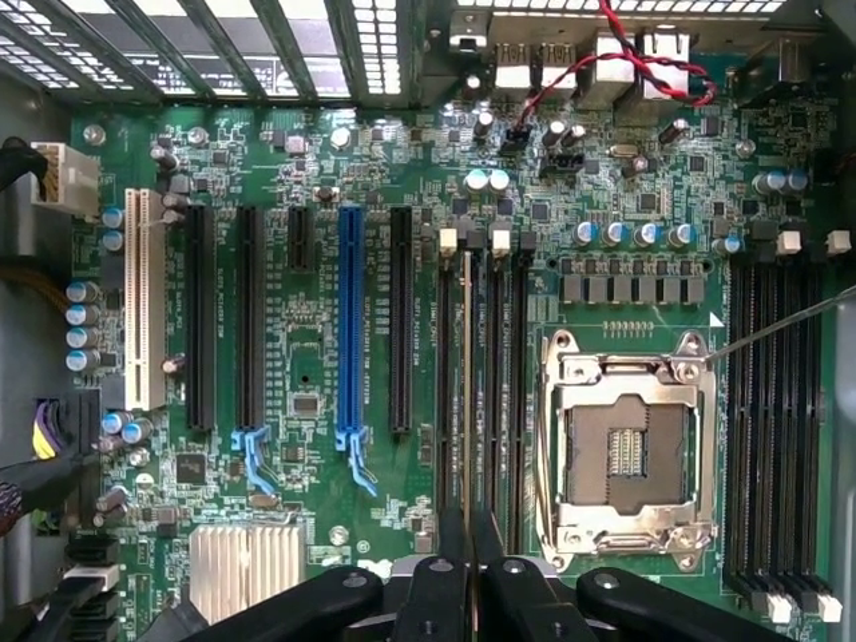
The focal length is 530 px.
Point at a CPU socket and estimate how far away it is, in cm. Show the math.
Pixel: (625, 431)
Edges: (624, 552), (626, 355)
Apparent span = sqrt((626 - 624)^2 + (552 - 355)^2) = 197 px
Actual span ≈ 8.4 cm
Distance from the camera = focal length * actual span / apparent span = 530 * 8.4 / 197 = 22.6 cm
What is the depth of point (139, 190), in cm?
21.7
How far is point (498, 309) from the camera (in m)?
0.219
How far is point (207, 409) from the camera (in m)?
0.215
